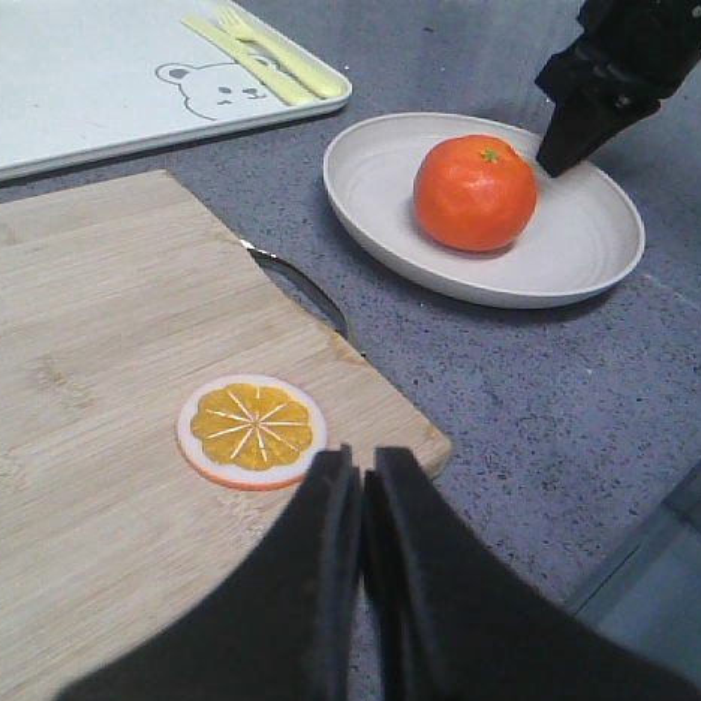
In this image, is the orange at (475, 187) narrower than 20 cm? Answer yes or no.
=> Yes.
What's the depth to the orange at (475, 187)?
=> Approx. 41.4 cm.
